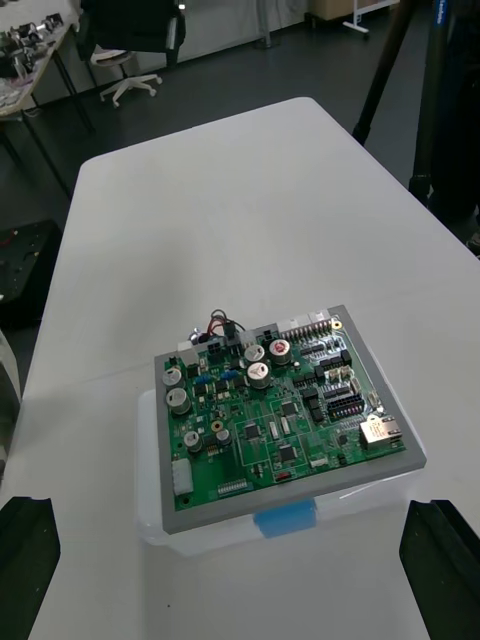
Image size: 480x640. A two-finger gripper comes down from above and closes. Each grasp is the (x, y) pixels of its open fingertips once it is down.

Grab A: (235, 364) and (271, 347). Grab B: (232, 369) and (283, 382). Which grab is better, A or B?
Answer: B

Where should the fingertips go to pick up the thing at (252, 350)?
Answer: [[253, 336], [254, 407]]

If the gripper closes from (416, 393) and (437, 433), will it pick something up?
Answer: No

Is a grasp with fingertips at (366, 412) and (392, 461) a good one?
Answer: Yes

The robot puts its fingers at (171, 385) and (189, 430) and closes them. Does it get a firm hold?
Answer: No

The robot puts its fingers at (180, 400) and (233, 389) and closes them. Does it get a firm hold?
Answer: No

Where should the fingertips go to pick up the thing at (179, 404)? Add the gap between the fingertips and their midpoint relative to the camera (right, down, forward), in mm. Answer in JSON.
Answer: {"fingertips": [[160, 407], [200, 401]], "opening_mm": 35, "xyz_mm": [-47, 72, 339]}

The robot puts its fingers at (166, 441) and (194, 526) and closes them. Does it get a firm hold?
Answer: Yes

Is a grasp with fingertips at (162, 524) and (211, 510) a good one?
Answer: No

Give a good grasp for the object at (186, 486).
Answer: [[159, 484], [206, 472]]

